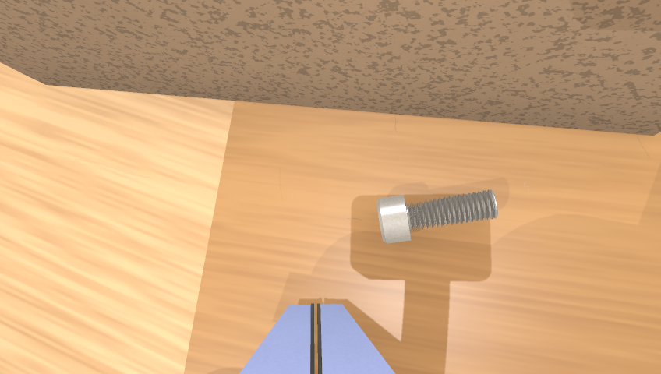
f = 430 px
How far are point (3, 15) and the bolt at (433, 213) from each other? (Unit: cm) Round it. 14
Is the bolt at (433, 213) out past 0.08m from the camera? Yep
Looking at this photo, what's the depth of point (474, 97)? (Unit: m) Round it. 0.13
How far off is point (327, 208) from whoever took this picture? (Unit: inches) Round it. 6
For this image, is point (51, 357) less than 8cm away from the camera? Nope
